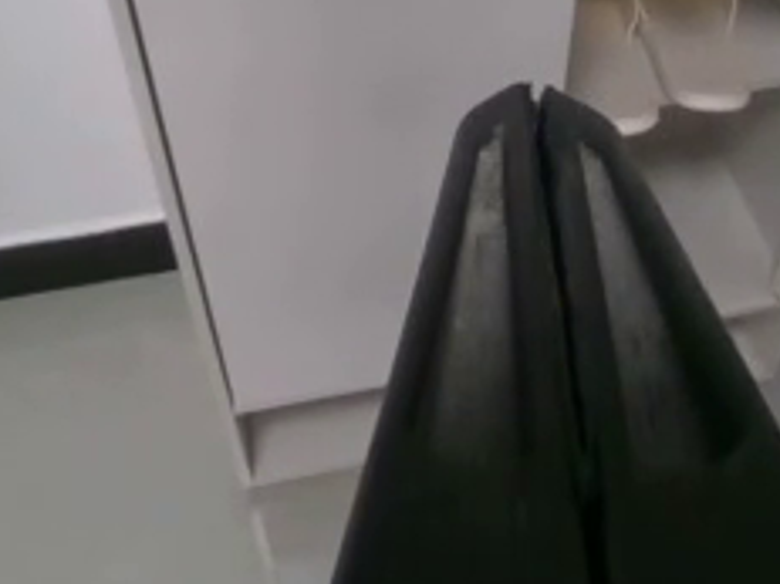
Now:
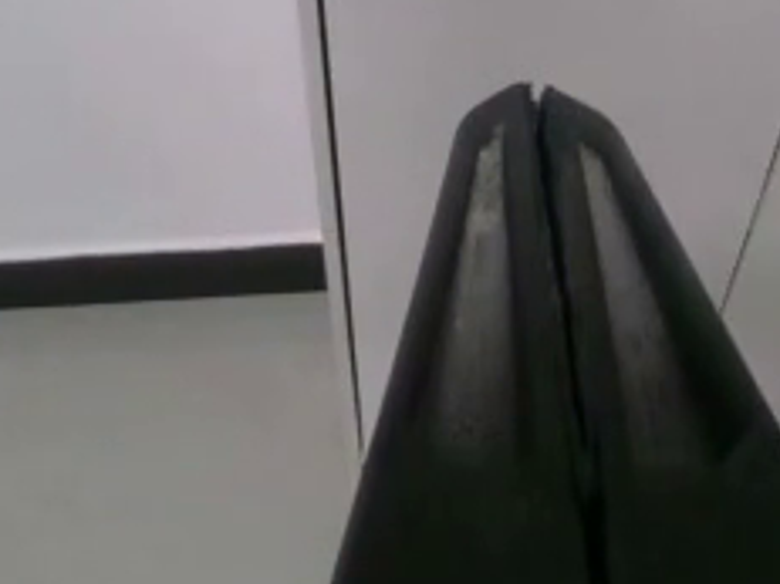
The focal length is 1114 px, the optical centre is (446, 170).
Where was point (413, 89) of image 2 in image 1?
[218, 27]
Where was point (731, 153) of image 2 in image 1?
[527, 65]
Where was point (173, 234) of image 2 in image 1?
[30, 226]
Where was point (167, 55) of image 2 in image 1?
out of view
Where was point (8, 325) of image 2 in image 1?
out of view
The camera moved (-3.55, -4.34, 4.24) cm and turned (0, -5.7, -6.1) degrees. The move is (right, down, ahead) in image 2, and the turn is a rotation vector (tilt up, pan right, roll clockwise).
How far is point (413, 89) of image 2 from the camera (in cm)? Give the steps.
Match in image 1: (218, 27)
Lens distortion: small
Without the rotation = (218, 27) rotated by (0, 5.7, 6.1) degrees = (347, 12)
Shift in y = 12 - 89 = -77 px
Pixels from centre = 12 - 170 = -158 px
Depth = (focal length × move down - pixels from centre × move ahead) / shift = (1114 × (-4.34) - (-158) × 4.24) / (-77) = (-4834.76 - (-669.92)) / (-77) = -4164.84 / (-77) = 54.1 cm
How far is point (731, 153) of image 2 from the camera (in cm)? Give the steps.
Match in image 1: (527, 65)
Lens distortion: small
Without the rotation = (527, 65) rotated by (0, 5.7, 6.1) degrees = (650, 79)
Shift in x = 650 - 731 = -81 px
Pixels from centre = 650 - 446 = 204 px
Depth = (focal length × move right - pixels from centre × move ahead) / shift = (1114 × (-3.55) - 204 × 4.24) / (-81) = (-3954.7 - 864.96) / (-81) = -4819.66 / (-81) = 59.5 cm
